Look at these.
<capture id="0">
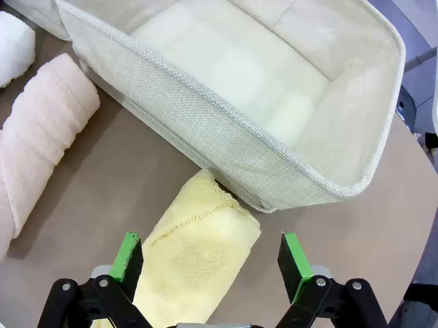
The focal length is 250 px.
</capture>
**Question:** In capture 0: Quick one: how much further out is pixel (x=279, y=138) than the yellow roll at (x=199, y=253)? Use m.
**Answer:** About 0.091 m

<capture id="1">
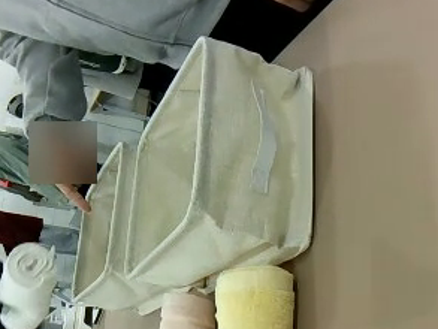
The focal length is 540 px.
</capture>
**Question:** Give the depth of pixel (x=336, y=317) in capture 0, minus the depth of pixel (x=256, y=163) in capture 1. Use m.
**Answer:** -0.444 m

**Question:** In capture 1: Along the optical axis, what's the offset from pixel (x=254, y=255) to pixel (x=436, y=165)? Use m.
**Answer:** About -0.147 m

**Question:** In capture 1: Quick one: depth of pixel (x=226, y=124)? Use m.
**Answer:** About 0.531 m

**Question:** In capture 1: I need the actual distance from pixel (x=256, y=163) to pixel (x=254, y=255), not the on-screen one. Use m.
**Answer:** About 0.093 m

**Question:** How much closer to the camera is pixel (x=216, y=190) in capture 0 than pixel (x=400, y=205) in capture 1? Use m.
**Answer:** 0.239 m

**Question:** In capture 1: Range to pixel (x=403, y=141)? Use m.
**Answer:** About 0.441 m

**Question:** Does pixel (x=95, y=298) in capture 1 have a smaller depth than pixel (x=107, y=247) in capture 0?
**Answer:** Nope

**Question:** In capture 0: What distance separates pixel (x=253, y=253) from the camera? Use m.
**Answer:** About 0.246 m

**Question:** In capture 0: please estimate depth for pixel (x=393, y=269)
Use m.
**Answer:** About 0.286 m

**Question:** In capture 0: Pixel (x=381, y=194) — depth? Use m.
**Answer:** About 0.292 m

